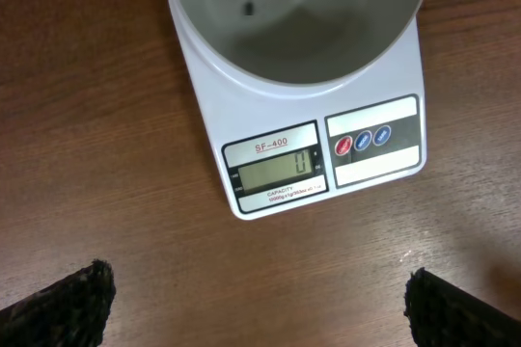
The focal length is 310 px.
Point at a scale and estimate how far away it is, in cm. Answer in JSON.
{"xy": [206, 115], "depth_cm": 20.6}
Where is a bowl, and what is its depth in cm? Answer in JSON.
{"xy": [293, 48], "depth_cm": 18.2}
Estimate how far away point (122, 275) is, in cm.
25.3
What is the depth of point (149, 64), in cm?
21.7
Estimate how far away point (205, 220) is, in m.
0.25
